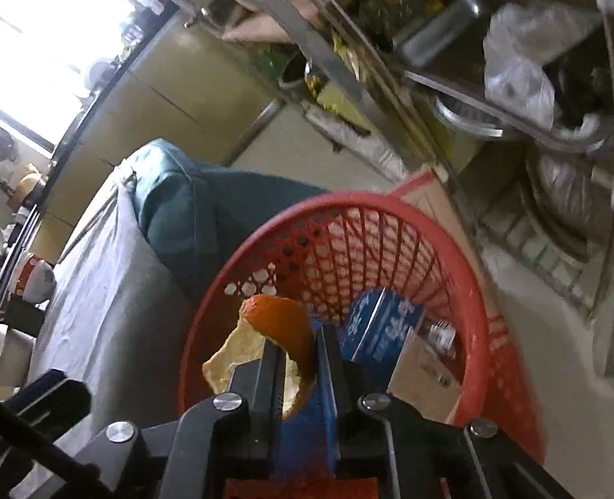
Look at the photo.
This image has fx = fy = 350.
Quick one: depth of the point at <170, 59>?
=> Roughly 52.9in.
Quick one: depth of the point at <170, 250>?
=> Roughly 12.9in.
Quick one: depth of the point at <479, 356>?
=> Roughly 5.5in.
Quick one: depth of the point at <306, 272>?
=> Roughly 12.4in.
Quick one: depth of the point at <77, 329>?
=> Roughly 15.4in.
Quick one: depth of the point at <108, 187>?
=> Roughly 26.9in.
